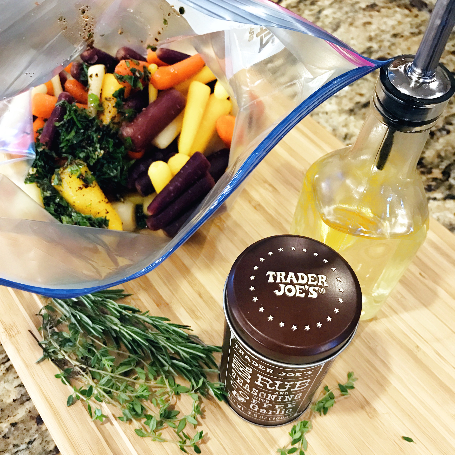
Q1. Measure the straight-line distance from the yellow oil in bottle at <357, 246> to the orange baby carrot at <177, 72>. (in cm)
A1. 15.7

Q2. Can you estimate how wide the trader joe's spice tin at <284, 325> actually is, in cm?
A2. 5.7

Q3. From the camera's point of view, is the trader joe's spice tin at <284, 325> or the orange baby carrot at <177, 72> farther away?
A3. orange baby carrot

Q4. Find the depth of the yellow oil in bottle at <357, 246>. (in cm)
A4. 35.0

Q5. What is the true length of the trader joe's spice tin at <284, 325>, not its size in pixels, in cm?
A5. 8.6

